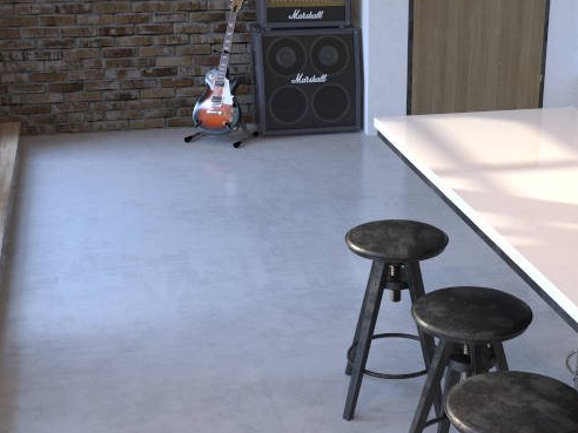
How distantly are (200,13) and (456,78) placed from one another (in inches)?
69.5

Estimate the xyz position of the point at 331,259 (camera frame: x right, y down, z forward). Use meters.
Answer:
(0.21, 0.21, 5.01)

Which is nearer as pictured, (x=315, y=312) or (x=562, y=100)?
(x=315, y=312)

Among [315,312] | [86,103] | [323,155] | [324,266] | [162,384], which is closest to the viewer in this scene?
[162,384]

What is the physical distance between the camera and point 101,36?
7049 mm

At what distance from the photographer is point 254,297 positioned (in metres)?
4.62

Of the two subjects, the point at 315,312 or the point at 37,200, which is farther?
the point at 37,200

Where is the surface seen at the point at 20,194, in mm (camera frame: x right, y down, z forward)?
(-1483, -118, 6030)

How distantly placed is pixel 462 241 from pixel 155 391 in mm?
1991

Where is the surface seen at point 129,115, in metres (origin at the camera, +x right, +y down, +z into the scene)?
(-1.06, -0.68, 7.25)

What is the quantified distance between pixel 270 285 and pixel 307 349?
2.16 ft

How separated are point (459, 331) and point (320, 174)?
3.53 m

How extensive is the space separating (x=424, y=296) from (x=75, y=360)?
163cm

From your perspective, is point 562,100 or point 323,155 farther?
point 562,100

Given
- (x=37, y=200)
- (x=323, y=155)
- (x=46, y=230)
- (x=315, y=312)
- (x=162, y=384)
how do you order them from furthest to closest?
(x=323, y=155) > (x=37, y=200) > (x=46, y=230) > (x=315, y=312) > (x=162, y=384)

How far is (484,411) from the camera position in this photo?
2423 mm

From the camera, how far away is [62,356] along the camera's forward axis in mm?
4141

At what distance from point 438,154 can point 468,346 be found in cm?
75

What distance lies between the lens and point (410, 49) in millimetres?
6974

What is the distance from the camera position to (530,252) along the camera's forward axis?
2.63 metres

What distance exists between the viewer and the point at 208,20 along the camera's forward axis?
23.4 feet

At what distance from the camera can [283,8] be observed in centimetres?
689

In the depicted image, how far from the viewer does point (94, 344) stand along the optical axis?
13.9 feet
